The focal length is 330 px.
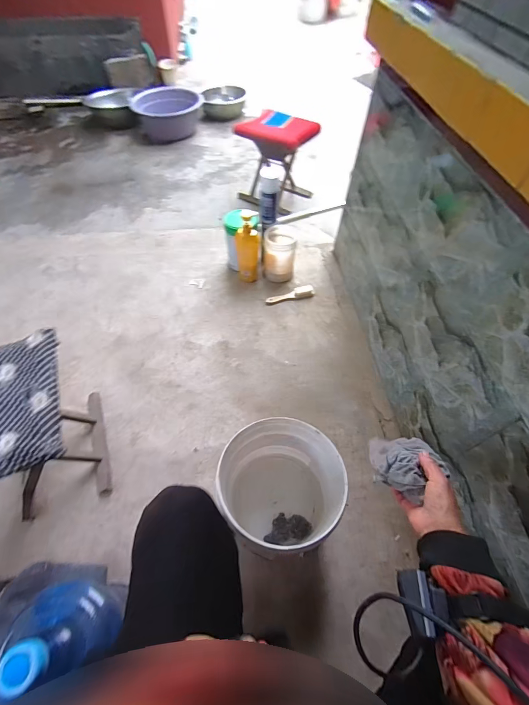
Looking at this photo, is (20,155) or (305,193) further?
(20,155)

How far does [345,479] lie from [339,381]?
48.2 cm

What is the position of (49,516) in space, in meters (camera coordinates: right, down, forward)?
(-0.565, 0.432, 0.792)

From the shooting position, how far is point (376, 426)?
964 mm

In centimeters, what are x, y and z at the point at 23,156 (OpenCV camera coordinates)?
(-143.9, -115.4, 193.4)

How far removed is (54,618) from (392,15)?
135.1 cm

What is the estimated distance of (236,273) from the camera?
1350mm

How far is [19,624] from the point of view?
18.98 inches

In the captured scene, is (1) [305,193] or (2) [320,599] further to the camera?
(1) [305,193]

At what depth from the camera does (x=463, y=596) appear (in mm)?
346

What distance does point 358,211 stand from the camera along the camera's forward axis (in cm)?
114.3

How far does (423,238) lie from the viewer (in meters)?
0.813

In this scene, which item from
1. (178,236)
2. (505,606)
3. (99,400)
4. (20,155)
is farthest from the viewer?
(20,155)

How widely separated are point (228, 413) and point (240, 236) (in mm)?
617

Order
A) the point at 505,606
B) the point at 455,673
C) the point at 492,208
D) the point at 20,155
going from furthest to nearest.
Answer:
the point at 20,155
the point at 492,208
the point at 505,606
the point at 455,673

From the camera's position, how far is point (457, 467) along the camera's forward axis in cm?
73.1

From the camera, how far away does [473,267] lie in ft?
2.151

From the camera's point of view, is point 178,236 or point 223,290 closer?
point 223,290

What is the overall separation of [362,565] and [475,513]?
0.290 m

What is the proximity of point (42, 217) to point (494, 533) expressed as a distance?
6.886 feet

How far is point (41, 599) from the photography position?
20.33 inches

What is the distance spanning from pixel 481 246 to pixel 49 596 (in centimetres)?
99.2

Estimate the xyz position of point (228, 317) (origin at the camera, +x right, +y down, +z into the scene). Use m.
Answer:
(-0.138, -0.123, 1.219)
